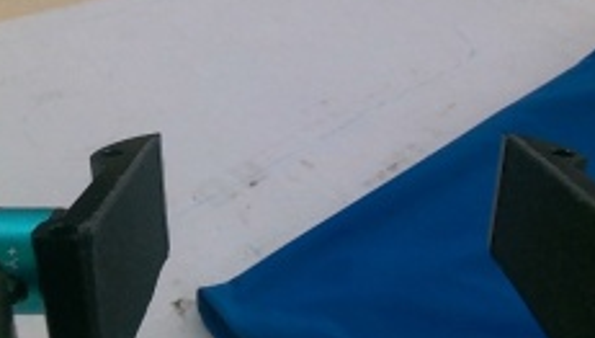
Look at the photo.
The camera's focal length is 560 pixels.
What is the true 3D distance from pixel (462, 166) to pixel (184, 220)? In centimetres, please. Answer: 15
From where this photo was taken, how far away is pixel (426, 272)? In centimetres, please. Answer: 24
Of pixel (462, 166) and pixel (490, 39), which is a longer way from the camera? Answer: pixel (490, 39)
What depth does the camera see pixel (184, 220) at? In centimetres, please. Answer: 25
